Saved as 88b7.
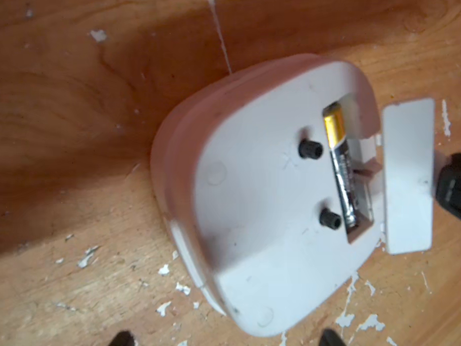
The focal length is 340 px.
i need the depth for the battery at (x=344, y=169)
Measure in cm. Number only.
13.3

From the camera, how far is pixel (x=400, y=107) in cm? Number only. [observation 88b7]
12.0

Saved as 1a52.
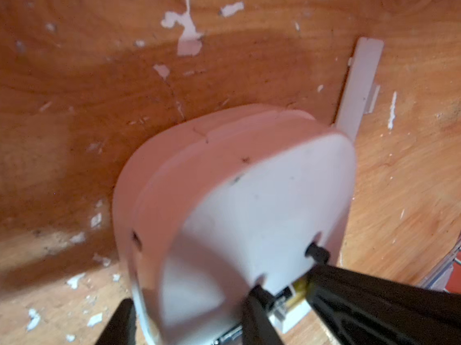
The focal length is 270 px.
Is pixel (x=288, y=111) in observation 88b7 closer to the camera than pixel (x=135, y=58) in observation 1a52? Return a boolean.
false

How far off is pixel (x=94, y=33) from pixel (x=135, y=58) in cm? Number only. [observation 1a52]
1.4

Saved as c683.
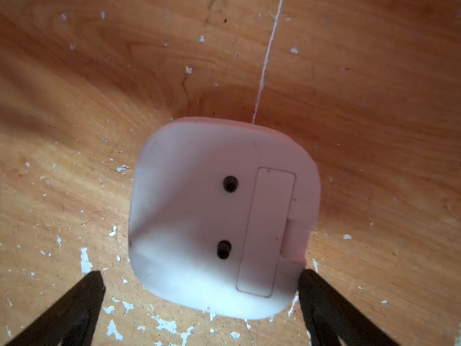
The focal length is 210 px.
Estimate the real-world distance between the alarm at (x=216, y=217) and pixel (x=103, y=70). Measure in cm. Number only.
11.7

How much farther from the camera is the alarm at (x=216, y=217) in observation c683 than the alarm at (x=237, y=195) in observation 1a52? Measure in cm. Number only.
2.2

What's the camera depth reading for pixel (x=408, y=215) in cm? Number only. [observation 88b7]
13.4

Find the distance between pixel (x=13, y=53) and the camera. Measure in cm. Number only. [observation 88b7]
9.9

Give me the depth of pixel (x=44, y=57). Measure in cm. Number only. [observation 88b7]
10.4

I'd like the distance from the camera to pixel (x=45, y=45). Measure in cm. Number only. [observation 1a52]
6.3

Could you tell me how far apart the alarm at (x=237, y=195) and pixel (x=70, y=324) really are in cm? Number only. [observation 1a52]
8.4

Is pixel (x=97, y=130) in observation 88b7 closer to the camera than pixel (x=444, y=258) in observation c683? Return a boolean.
true

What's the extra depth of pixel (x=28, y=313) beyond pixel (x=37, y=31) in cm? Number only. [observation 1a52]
2.6

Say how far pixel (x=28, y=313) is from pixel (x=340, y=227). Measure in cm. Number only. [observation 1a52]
12.3

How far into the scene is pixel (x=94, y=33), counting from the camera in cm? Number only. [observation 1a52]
7.0

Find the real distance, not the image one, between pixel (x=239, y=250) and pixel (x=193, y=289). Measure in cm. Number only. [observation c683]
3.0

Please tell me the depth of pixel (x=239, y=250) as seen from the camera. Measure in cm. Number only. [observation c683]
9.9

